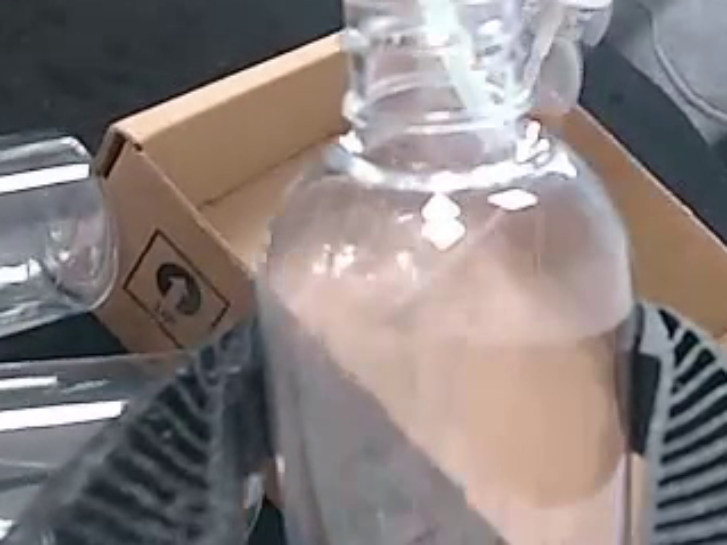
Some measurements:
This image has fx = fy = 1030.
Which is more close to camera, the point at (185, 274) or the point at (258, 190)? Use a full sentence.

Between the point at (185, 274) and the point at (258, 190), the one that comes first in depth is the point at (185, 274).

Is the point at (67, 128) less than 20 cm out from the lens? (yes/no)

No

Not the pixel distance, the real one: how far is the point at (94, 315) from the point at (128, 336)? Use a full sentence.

The segment joining the point at (94, 315) and the point at (128, 336) has a length of 1 cm.

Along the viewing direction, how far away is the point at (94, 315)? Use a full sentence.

Along the camera's viewing axis, the point at (94, 315) is 26 cm out.

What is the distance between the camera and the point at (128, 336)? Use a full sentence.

Looking through the camera, the point at (128, 336) is about 26 cm away.

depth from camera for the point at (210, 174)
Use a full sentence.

The depth at the point at (210, 174) is 28 cm.

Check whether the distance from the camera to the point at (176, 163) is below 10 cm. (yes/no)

No

